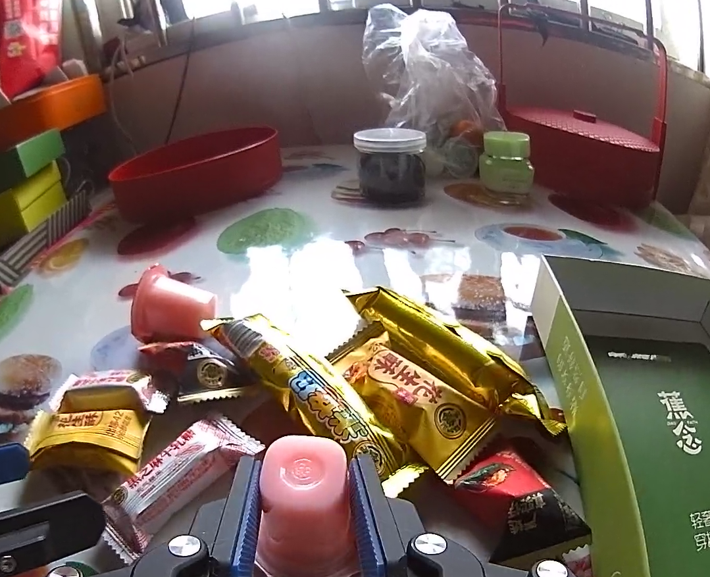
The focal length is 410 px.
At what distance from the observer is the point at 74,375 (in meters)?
0.198

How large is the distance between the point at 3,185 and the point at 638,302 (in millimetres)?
612

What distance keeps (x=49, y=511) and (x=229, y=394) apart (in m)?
0.100

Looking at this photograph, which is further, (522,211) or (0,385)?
(522,211)

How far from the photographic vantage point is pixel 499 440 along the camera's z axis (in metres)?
0.152

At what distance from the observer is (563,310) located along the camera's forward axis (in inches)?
6.78

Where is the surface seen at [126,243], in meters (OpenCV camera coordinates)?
(-0.225, -0.054, 0.360)

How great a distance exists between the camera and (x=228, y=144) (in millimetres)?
537

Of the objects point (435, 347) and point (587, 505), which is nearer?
point (587, 505)

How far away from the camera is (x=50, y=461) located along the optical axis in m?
0.138

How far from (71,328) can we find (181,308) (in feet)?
0.387

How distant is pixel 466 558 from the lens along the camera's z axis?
67 millimetres

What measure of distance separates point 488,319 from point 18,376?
1.016 ft

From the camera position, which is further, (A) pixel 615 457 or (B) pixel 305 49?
(B) pixel 305 49

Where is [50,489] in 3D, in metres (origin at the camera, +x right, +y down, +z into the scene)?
(-0.145, 0.091, 0.134)

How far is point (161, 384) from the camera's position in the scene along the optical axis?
6.95 inches

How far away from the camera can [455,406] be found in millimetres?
153
